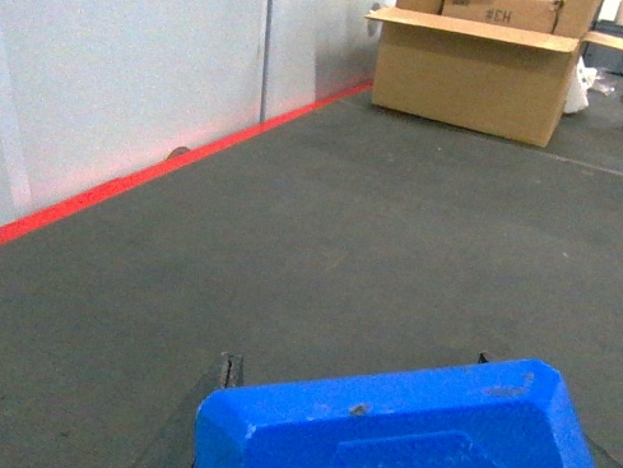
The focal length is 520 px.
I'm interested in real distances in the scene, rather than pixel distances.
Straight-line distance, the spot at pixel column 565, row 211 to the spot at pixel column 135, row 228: 0.73 m.
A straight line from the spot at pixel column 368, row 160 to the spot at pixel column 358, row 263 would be 0.41 m long.
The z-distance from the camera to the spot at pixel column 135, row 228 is 0.69 m.
